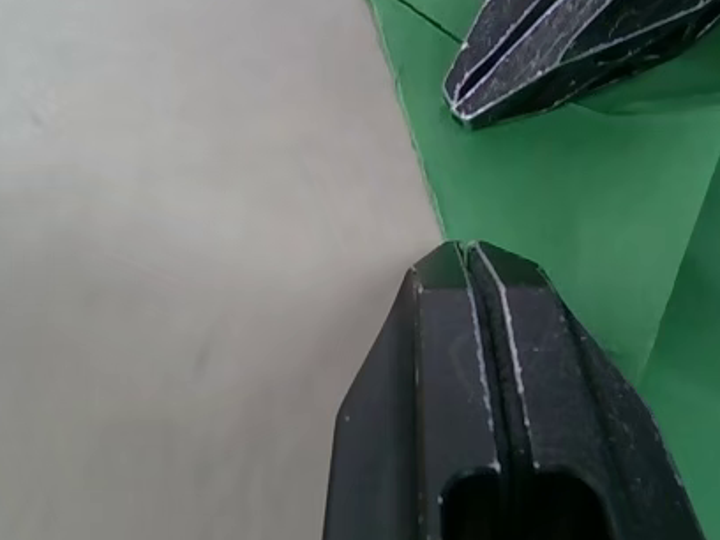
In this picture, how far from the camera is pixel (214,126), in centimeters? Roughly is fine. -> 11 centimeters
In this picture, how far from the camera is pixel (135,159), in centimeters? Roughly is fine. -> 10 centimeters
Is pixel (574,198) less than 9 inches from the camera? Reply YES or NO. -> YES
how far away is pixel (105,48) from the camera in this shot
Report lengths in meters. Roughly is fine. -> 0.11 meters
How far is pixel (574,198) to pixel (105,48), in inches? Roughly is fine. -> 3 inches
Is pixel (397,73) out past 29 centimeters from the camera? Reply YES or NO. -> NO
